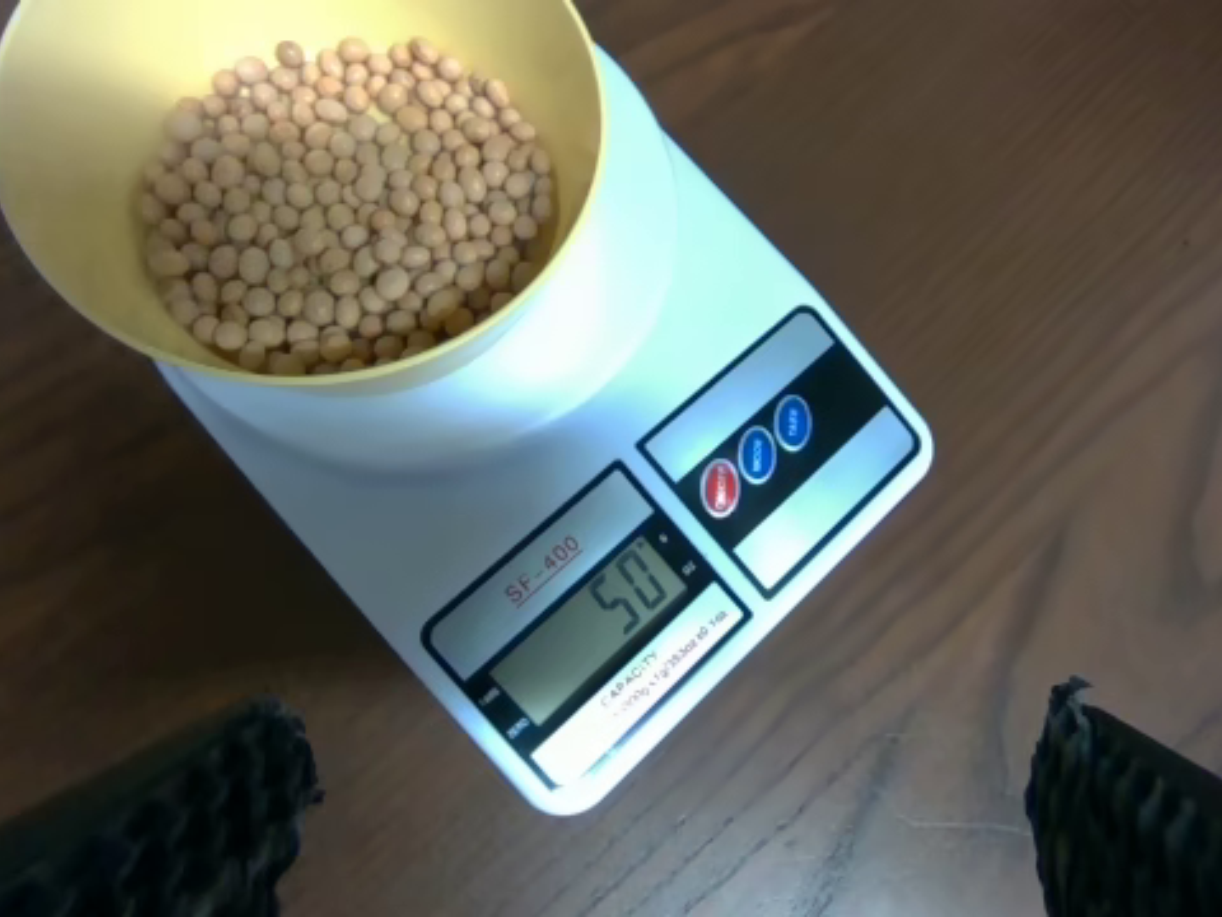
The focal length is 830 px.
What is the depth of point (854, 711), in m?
0.237
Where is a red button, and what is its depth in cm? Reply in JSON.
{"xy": [719, 480], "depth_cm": 22.8}
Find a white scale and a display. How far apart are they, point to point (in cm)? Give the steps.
White scale: pixel (579, 510), depth ≈ 21.7 cm
Display: pixel (635, 587), depth ≈ 21.7 cm
Gap in the image plane ≈ 2.5 cm
Depth gap = 21.7 - 21.7 = 0.0 cm
Straight-line distance = √(gap in the image plane² + depth gap²) = √(2.5² + 0.0²) = 2.5 cm
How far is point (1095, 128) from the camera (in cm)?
30.9
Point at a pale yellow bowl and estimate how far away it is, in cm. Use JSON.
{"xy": [98, 62], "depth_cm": 17.0}
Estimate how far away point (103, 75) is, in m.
0.171
